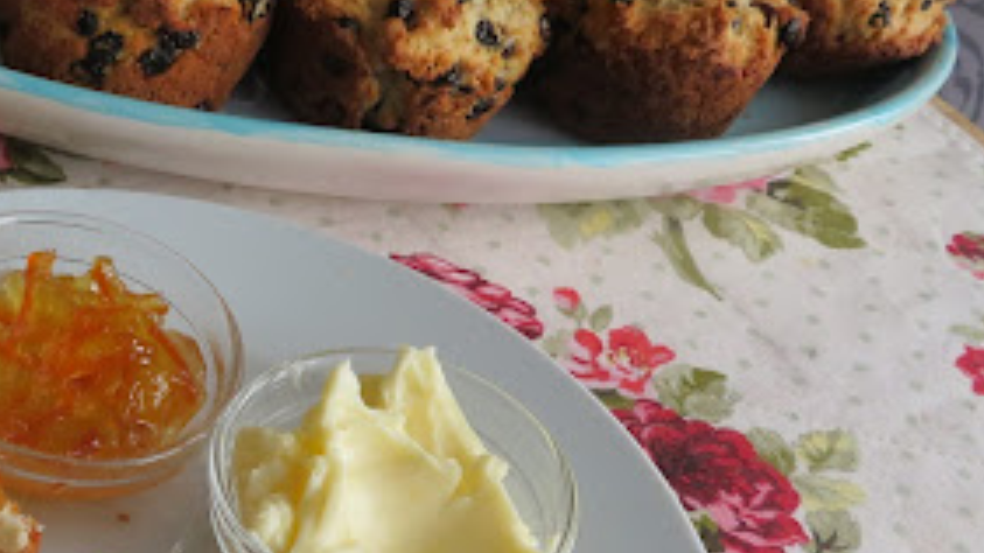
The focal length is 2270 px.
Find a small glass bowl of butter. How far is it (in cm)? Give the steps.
Location: (390, 488)
Edge pixels: (208, 449), (576, 530)
Size in the image = sqrt((576 - 208)^2 + (530 - 449)^2) = 377 px
Actual size ≈ 6.8 cm
Distance = focal length * actual size / size in the image = 2270 * 6.8 / 377 = 40.9 cm
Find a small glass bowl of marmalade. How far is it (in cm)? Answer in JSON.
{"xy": [64, 351], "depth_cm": 43.0}
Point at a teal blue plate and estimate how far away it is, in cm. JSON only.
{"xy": [264, 131], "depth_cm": 49.3}
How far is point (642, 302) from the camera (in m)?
0.509
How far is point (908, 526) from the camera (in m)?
0.464
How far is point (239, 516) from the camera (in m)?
0.404
